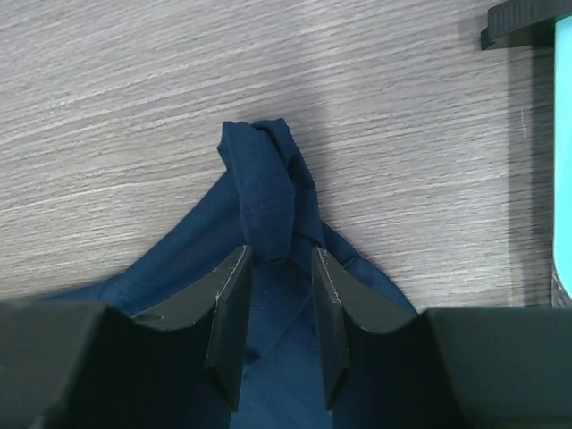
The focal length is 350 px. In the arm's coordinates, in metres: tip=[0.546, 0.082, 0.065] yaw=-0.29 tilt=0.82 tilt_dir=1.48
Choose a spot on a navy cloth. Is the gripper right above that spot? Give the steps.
Navy cloth: pixel (261, 206)
Going straight down, the gripper lands at: (290, 248)
Offset right in the image ≈ -0.013 m
Offset up in the image ≈ 0.021 m
Image right, in the arm's axes = (cos(yaw), sin(yaw)) = (cos(-0.29), sin(-0.29)) = (0.958, -0.286)
Image up, in the arm's axes = (-sin(yaw), cos(yaw)) = (0.286, 0.958)
Move = offset right · image right + offset up · image up = -0.013 · (0.958, -0.286) + 0.021 · (0.286, 0.958) = (-0.006, 0.024) m
Target = tip + move = (0.546, 0.082) + (-0.006, 0.024) = (0.540, 0.106) m
Length of the move = √((-0.006)² + 0.024²) = 0.025 m
Lined up (within 0.02 m)? 0.025 ≥ 0.02, so no
